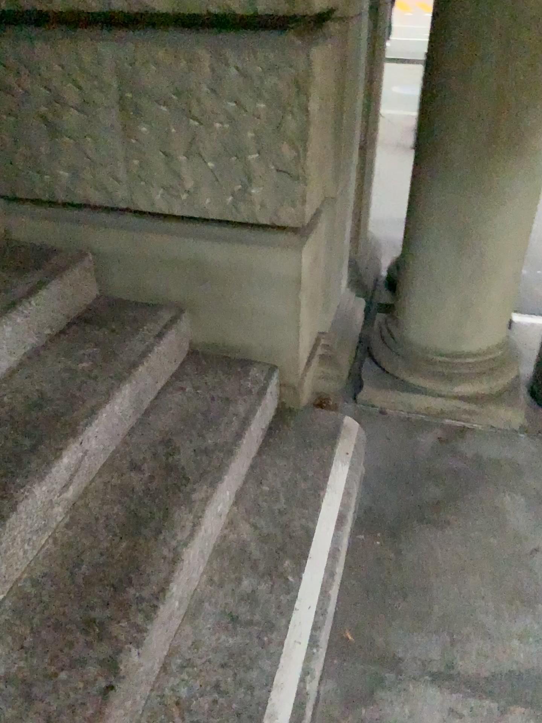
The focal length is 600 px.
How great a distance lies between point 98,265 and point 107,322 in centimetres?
21

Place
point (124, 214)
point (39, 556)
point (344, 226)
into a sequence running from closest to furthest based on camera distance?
point (39, 556), point (124, 214), point (344, 226)

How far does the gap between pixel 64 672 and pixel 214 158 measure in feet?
4.12

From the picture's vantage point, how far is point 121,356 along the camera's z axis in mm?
1677

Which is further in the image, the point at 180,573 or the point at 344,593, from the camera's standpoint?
the point at 344,593

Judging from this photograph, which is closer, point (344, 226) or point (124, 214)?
point (124, 214)

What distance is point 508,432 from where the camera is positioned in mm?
2111

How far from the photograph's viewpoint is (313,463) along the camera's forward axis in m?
1.75

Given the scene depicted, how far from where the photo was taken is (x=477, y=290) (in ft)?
6.64

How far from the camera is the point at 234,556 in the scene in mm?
1483

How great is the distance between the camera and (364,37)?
226cm

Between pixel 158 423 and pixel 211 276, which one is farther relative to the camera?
pixel 211 276

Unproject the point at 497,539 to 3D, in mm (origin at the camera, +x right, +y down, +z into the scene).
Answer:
(649, 531, 1711)

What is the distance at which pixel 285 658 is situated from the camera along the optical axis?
127 centimetres

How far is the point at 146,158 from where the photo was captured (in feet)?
5.51

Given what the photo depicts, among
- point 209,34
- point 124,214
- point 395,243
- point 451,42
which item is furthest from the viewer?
point 395,243

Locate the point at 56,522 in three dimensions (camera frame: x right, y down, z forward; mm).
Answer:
(-481, 380, 1347)

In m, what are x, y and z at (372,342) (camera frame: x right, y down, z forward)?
(0.39, -0.05, 2.30)

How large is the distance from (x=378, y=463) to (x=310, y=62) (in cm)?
123

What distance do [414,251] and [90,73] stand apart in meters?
1.16

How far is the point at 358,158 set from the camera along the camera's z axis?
8.28 feet

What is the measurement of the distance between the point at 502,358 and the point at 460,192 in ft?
2.13

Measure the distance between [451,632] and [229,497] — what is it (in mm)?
650
